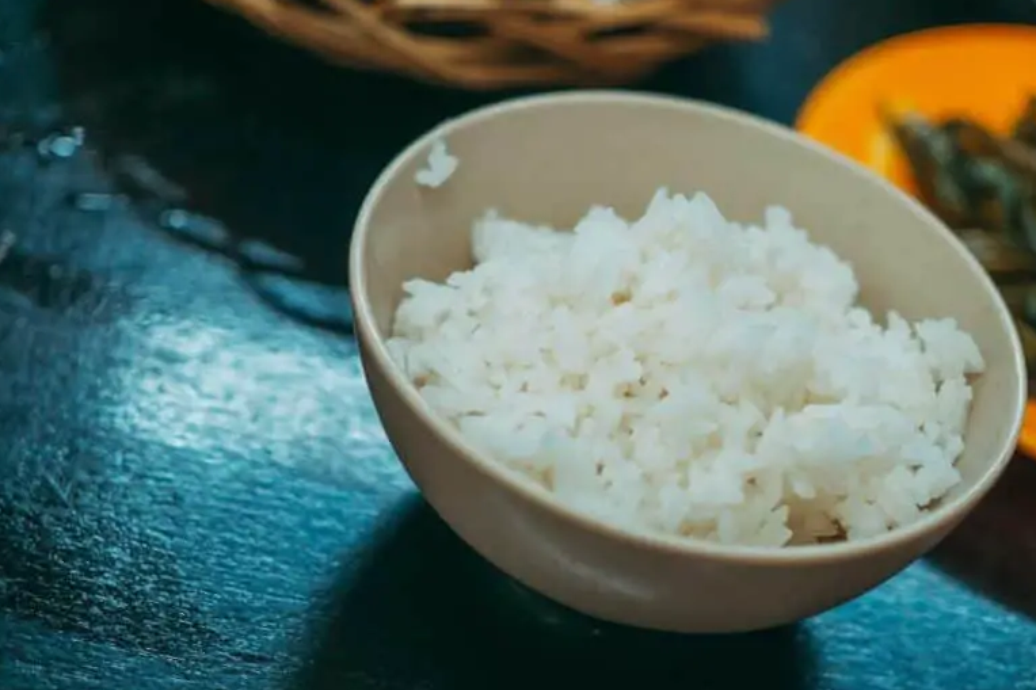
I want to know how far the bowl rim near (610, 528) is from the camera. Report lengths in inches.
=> 12.5 in
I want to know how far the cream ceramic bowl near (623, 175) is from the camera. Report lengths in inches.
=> 16.0 in
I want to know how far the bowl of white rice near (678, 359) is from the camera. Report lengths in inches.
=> 14.1 in
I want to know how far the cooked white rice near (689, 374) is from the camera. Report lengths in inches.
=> 14.1 in
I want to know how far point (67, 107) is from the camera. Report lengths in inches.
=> 17.7 in
